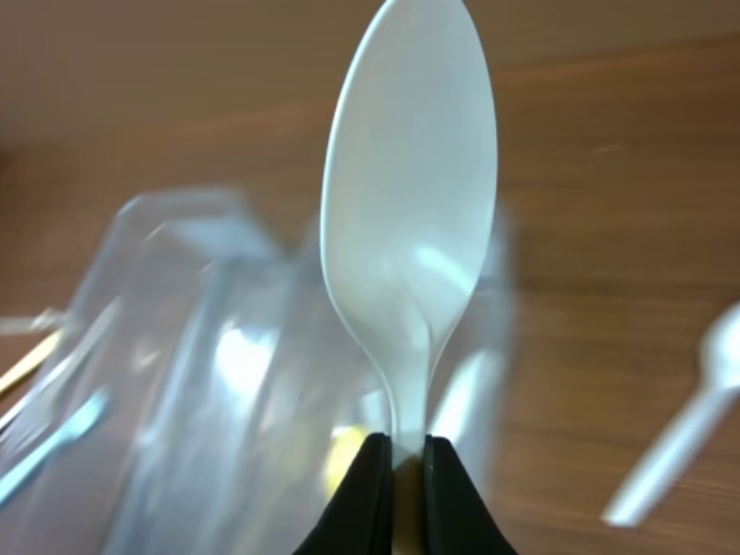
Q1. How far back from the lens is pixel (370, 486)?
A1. Pixel (370, 486) appears at a camera distance of 7.1 cm.

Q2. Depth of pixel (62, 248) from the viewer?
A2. The range from the camera to pixel (62, 248) is 62.4 cm.

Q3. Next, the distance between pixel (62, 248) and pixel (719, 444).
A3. The straight-line distance between pixel (62, 248) and pixel (719, 444) is 68.1 cm.

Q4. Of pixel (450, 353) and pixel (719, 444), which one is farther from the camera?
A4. Of pixel (719, 444) and pixel (450, 353), the camera is farther from pixel (450, 353).

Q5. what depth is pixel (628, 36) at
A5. The distance from the camera to pixel (628, 36) is 40.8 cm.

